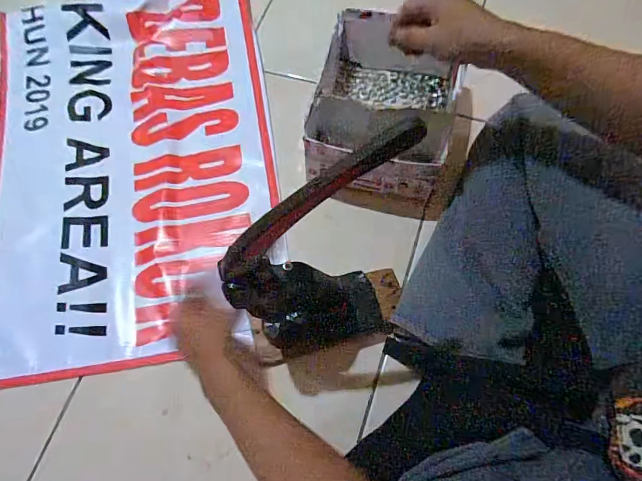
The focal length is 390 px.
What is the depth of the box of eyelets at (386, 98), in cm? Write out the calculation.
Opposite edges: (393, 14), (352, 189)
Physical span ≈ 28.4 cm
Span in the image = √((393 - 352)² + (189 - 14)²) = 180 px
Depth = focal length · physical span / span in the image = 390 · 28.4 / 180 = 61.5 cm
